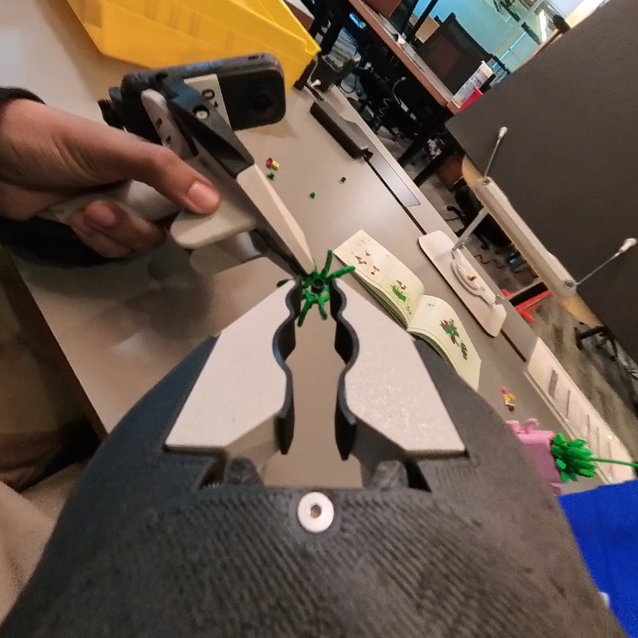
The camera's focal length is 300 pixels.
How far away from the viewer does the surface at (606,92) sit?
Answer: 40 centimetres
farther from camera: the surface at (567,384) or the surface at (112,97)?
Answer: The surface at (567,384)
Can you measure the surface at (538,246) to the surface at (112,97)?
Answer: 50 centimetres
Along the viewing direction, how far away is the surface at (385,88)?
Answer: 182 centimetres
